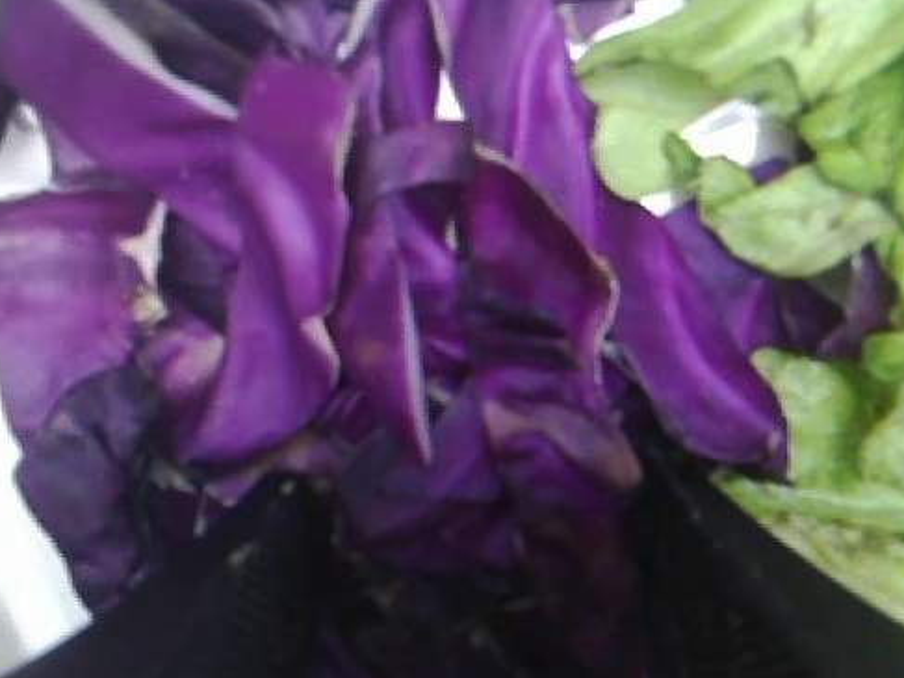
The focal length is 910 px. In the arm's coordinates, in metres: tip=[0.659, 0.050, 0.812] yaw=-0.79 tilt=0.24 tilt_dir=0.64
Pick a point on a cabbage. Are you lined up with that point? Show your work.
Cabbage: at (418, 387)
Going straight down, the gripper lands at: (485, 537)
Error right in the image ≈ -0.009 m
Error up in the image ≈ 0.022 m
Image right, in the arm's axes = (cos(yaw), sin(yaw)) = (cos(-0.79), sin(-0.79)) = (0.704, -0.710)
Image up, in the arm's axes = (-sin(yaw), cos(yaw)) = (0.710, 0.704)
Move = error right × image right + error up × image up = -0.009 × (0.704, -0.710) + 0.022 × (0.710, 0.704) = (0.009, 0.022) m
Target = tip + move = (0.659, 0.050) + (0.009, 0.022) = (0.668, 0.072) m
Length of the move = √(0.009² + 0.022²) = 0.024 m
Lined up (within 0.02 m)? 0.024 ≥ 0.02, so no
